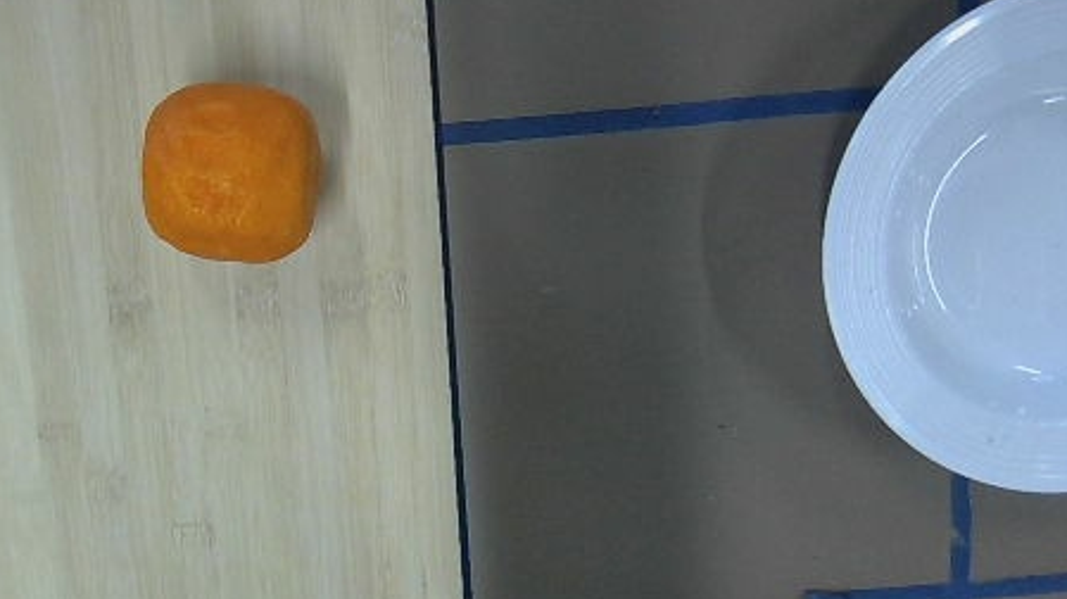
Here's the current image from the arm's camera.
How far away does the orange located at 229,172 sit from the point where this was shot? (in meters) About 0.417 m.
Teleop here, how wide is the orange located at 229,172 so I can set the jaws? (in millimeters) About 70 mm.
